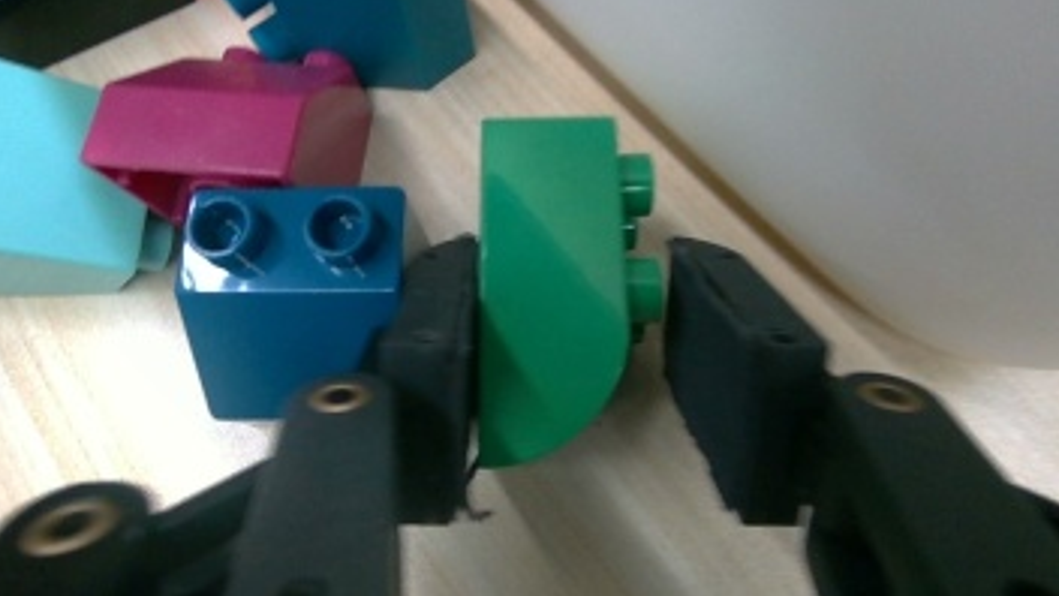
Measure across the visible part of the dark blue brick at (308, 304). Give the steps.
True size ~ 2.5 cm
Opposite edges: (179, 304), (395, 304)
Size in pixels = 395 - 179 = 216 px
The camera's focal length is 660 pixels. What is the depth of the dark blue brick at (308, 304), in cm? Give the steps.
Distance = focal length * true size / size in pixels = 660 * 2.5 / 216 = 7.6 cm
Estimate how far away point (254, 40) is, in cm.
12.1
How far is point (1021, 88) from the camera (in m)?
0.061
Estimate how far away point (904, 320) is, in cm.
9.9
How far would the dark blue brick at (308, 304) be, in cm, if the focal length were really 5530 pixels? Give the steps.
Distance = focal length * true size / size in pixels = 5530 * 2.5 / 216 = 64.0 cm
